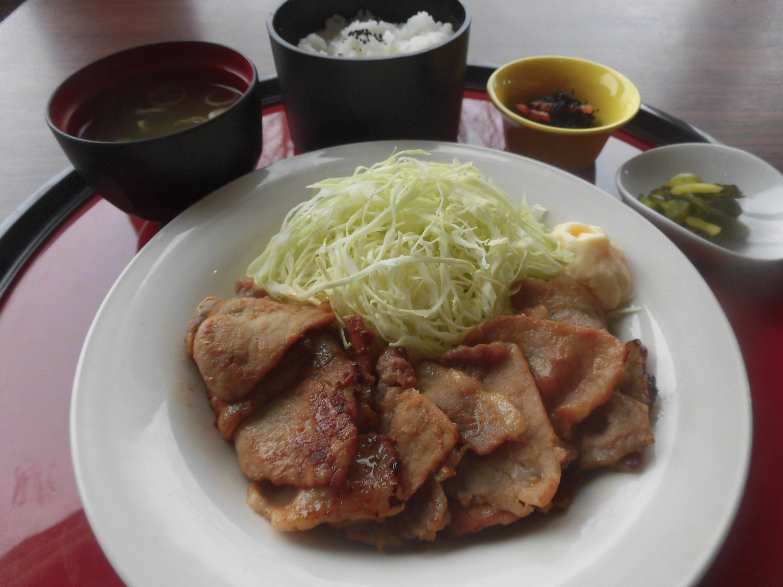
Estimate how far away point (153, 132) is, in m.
0.283
